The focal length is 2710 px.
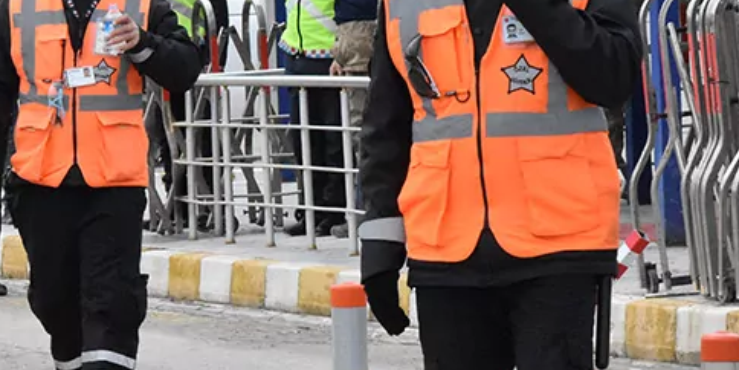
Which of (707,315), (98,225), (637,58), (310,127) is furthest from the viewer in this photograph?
(310,127)

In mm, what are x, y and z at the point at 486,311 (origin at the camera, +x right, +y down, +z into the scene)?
(245, 265, 5733)

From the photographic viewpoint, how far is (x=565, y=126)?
18.7 feet

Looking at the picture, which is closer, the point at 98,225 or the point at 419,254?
the point at 419,254

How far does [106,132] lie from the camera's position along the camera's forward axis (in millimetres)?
9095

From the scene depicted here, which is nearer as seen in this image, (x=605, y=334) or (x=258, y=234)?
(x=605, y=334)

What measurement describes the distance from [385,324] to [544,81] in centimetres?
66

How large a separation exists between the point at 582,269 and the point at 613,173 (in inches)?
10.8

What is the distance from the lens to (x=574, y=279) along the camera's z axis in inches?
223

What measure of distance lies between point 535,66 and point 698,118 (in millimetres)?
6196

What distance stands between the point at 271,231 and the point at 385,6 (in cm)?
916

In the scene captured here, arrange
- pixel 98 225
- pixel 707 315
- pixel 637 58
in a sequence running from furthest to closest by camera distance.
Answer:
1. pixel 707 315
2. pixel 98 225
3. pixel 637 58

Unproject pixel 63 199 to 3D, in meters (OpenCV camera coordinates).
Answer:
(-1.03, 0.05, 9.05)

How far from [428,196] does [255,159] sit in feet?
31.4

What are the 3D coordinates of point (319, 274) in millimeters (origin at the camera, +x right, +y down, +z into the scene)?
(-250, 450, 13668)

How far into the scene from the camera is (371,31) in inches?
549

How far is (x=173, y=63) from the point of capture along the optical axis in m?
9.13

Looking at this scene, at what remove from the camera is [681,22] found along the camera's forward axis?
1351cm

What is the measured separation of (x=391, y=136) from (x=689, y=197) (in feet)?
19.8

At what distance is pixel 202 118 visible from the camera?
15.8 meters

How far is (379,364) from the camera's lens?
11800 millimetres

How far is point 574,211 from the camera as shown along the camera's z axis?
18.6ft

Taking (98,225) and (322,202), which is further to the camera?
(322,202)
